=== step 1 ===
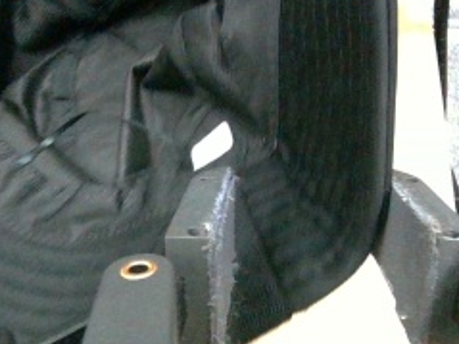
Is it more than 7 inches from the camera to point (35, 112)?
Yes.

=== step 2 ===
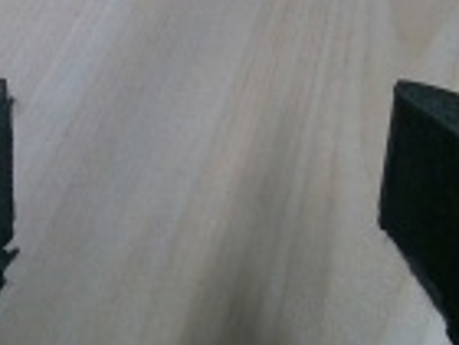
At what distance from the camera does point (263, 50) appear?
6.7 inches.

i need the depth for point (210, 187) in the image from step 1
3.7 inches.

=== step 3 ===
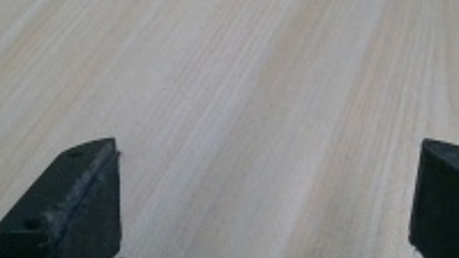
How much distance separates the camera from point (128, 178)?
5.9 inches.

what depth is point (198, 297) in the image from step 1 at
3.0 inches.

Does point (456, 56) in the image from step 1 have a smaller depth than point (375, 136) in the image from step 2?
No.

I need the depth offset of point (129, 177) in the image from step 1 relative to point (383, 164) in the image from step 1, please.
5.8 inches.

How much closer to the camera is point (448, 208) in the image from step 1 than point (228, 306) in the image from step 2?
2.4 inches.

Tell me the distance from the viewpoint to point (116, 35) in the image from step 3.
7.3 inches.

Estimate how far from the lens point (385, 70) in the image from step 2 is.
6.7 inches.

